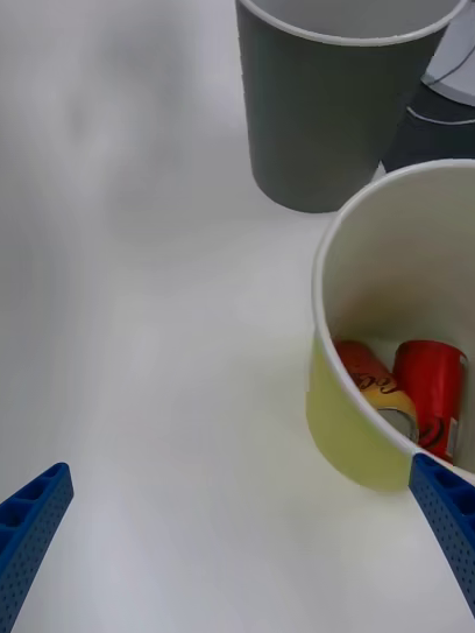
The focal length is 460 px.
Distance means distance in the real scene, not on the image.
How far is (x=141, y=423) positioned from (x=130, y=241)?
22.3cm

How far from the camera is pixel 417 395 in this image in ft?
1.309

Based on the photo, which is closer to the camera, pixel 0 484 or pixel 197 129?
pixel 0 484

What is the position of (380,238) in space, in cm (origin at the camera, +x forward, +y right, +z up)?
(33.5, 10.4, 5.7)

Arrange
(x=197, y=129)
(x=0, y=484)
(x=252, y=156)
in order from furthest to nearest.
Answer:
1. (x=197, y=129)
2. (x=252, y=156)
3. (x=0, y=484)

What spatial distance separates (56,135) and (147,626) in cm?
59.7

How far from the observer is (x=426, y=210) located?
12.78 inches

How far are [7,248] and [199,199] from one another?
238 millimetres

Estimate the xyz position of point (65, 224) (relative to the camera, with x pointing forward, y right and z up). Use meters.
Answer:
(0.565, -0.209, 0.112)

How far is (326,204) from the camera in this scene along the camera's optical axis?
56.3 centimetres

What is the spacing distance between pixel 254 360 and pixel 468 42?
627 millimetres

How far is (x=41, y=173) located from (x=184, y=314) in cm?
28.4

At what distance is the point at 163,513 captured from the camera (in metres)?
0.414

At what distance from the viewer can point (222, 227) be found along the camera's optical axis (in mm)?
566

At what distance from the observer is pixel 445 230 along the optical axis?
342 millimetres

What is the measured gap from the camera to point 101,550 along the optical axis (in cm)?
39.8

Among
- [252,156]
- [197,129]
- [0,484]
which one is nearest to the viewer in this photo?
[0,484]

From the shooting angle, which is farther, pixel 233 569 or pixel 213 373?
pixel 213 373

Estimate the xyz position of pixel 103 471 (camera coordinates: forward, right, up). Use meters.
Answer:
(0.430, -0.128, -0.148)

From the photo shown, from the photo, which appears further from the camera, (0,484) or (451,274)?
(0,484)

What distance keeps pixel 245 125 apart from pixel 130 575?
56.6 cm

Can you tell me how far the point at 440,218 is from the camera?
332 mm

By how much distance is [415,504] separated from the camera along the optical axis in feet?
1.365
